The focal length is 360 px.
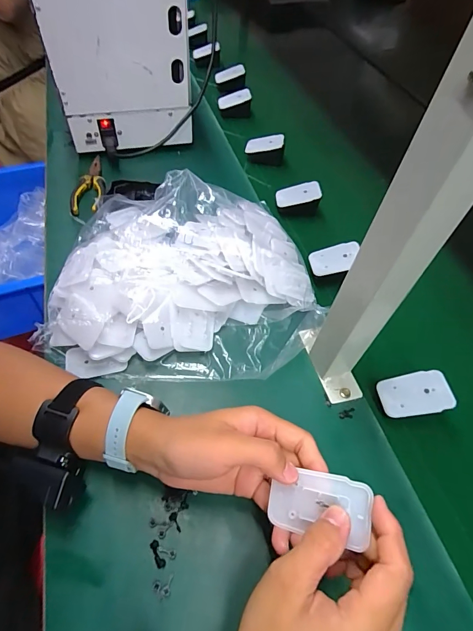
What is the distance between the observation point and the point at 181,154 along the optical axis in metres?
0.682

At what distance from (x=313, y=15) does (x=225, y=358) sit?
1.457m

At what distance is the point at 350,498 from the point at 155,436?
0.491 feet

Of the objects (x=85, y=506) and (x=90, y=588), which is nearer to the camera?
(x=90, y=588)

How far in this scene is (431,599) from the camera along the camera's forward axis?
1.026 ft

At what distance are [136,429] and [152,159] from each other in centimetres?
54.0

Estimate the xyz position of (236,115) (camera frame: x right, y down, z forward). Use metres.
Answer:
(-0.003, -0.430, 0.789)

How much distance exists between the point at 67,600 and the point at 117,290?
0.294 meters

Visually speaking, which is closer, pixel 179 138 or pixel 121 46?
pixel 121 46

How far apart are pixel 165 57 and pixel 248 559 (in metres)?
0.680

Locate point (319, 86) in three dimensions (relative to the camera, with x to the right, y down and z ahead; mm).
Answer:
(407, -1143, 1871)

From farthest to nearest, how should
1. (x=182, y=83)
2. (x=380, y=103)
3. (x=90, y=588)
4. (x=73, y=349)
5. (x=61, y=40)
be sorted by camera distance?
1. (x=380, y=103)
2. (x=182, y=83)
3. (x=61, y=40)
4. (x=73, y=349)
5. (x=90, y=588)

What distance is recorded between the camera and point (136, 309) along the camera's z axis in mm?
391

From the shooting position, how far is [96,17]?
50.6 cm

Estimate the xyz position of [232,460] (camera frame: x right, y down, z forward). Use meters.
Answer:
(-0.004, 0.103, 0.253)

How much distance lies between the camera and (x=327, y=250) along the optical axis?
52.0 cm

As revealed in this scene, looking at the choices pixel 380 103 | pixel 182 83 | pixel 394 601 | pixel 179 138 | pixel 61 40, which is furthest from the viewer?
pixel 380 103

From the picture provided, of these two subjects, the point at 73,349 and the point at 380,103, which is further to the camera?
the point at 380,103

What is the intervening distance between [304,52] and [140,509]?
7.138 ft

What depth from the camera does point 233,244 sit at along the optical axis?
470 millimetres

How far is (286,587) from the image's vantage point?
21.9 cm

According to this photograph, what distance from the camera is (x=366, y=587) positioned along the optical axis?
21.0 centimetres

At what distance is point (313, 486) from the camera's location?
26.1 cm
